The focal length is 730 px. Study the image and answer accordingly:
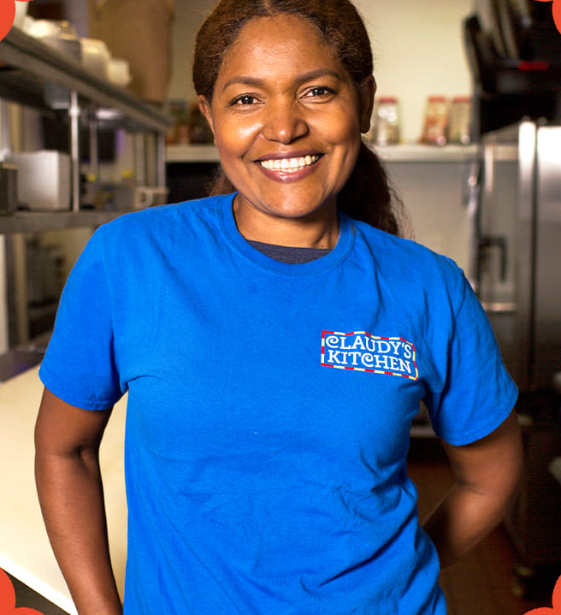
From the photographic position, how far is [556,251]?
316 centimetres

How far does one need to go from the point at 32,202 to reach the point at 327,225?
145 cm

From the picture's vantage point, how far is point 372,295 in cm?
100

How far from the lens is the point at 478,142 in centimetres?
493

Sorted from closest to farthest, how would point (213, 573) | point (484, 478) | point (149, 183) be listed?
point (213, 573) < point (484, 478) < point (149, 183)

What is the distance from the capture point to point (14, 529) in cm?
121

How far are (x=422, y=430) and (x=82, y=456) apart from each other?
3.73 meters

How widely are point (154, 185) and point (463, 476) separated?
3427 millimetres

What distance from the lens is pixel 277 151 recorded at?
0.99 m

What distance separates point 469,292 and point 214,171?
0.63 metres

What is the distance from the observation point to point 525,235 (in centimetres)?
319

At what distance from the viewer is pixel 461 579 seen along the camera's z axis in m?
3.01

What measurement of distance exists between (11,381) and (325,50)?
1.14 metres

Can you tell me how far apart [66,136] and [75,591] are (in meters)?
4.36

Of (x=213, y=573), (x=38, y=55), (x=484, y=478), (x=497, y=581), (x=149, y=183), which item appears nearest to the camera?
(x=213, y=573)

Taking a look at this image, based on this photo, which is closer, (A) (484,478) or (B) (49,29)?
(A) (484,478)

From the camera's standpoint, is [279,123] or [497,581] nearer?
[279,123]

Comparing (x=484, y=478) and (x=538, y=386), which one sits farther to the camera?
(x=538, y=386)

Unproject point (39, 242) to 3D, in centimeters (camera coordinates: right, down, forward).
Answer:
(-151, -41, 460)

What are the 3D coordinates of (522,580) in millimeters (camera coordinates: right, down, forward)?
(952, 1075, 2879)

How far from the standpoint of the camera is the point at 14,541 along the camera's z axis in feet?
3.88

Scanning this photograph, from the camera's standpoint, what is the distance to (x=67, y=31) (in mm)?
2451

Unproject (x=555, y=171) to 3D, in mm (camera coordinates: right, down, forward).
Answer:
(1186, -587, 3144)
